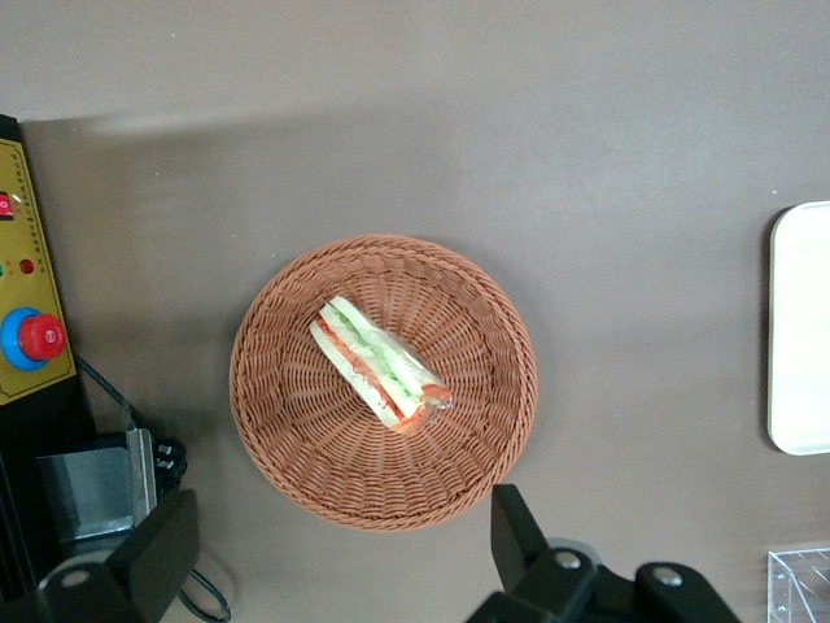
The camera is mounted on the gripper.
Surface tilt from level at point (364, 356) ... 47 deg
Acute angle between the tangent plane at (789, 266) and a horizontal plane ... 2 deg
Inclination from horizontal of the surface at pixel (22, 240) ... 85 deg
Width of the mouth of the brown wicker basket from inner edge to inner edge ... 274 millimetres
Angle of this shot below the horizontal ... 81 deg
